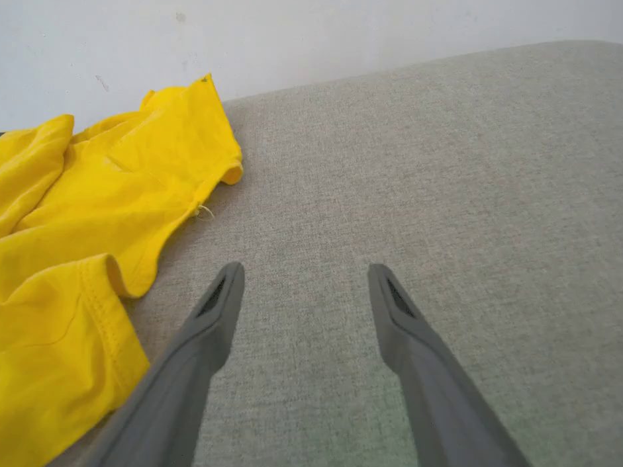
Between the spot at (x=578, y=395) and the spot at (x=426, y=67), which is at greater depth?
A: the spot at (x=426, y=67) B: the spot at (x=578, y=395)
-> A
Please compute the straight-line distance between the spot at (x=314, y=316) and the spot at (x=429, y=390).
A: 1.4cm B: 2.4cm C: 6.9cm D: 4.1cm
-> C
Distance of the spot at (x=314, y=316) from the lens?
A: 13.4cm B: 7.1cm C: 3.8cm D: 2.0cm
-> A
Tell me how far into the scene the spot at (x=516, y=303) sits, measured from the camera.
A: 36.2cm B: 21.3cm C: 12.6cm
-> C
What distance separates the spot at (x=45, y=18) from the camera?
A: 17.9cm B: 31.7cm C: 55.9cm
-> B
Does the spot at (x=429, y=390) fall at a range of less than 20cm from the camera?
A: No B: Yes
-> B
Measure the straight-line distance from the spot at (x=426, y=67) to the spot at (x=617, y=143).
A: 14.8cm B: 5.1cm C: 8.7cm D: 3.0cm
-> A
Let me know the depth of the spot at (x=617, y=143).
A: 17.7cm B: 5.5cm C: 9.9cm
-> A
